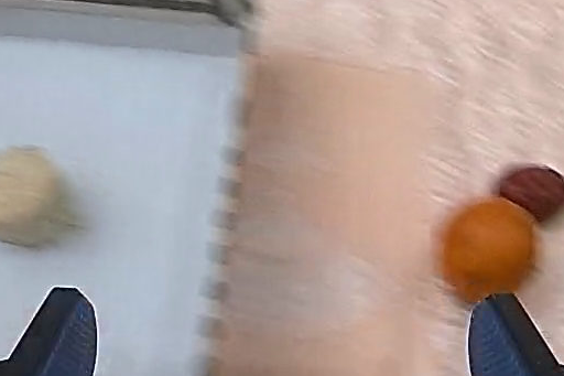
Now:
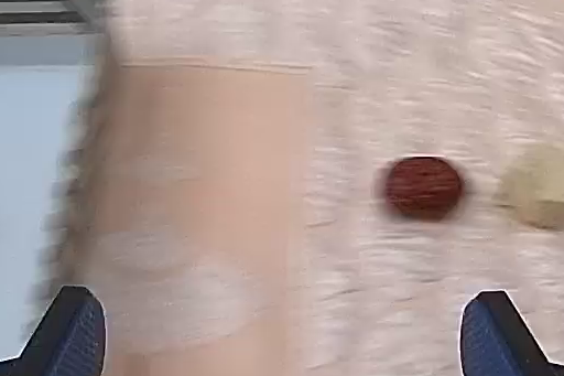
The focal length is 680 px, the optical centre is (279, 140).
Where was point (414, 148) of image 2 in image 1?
[519, 155]
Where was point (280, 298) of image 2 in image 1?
[404, 290]
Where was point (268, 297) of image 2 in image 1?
[394, 288]
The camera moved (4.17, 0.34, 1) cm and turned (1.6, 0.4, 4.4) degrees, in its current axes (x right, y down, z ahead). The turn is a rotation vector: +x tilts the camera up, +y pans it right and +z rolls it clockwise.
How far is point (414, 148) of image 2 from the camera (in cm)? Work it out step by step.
In image 1: (519, 155)
Lens distortion: too large to triangulate
Depth ≈ 23.5 cm
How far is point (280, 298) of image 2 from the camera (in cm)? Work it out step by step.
In image 1: (404, 290)
Lens distortion: small
Corrected for the turn = (404, 290) rotated by (-1.6, -0.4, -4.4) degrees = (412, 300)
Shift in x = 412 - 280 = 132 px
Pixels from centre = 412 - 279 = 133 px
Depth = (focal length * move right - pixels from centre * move ahead) / shift = (680 * 4.17 - 133 * 1) / 132 = (2835.6 - 133) / 132 = 2702.6 / 132 = 20.5 cm
